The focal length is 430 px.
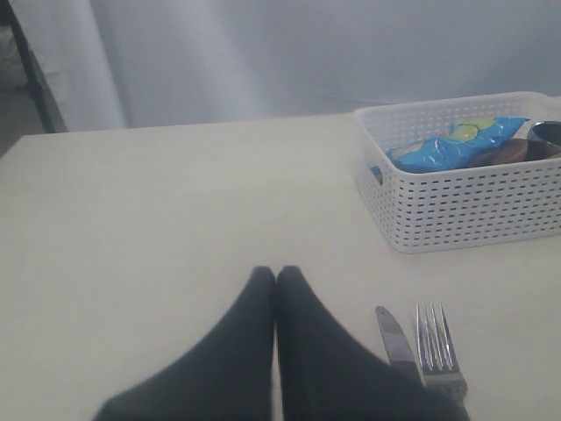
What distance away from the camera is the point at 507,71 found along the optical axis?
767mm

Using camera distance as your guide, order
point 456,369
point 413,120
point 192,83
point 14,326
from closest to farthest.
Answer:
point 456,369
point 14,326
point 413,120
point 192,83

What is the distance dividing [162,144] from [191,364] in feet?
1.887

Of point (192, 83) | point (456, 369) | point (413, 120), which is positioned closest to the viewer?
point (456, 369)

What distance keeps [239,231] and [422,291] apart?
7.13 inches

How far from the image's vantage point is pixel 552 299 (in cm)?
34.5

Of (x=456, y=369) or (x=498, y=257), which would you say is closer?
(x=456, y=369)

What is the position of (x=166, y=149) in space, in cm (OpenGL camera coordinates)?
(-15.6, 5.8, -60.1)

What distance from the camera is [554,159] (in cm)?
34.7

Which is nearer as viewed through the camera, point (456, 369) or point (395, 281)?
point (456, 369)

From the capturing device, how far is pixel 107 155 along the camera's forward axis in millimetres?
594

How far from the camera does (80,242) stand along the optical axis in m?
0.436

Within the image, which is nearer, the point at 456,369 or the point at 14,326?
the point at 456,369

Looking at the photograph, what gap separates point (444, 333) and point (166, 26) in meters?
0.558

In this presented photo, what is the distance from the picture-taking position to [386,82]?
74.5 centimetres

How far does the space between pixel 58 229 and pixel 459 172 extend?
0.395 m

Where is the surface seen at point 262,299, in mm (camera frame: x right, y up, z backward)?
(-4, -24, -95)

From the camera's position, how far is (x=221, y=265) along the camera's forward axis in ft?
1.302

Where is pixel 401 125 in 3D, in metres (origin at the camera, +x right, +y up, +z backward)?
(0.137, 0.072, -0.481)

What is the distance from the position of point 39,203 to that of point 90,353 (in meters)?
0.245

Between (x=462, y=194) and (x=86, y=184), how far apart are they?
0.424 meters

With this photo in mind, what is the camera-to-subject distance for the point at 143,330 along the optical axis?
0.339 m

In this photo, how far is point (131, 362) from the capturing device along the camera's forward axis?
315mm
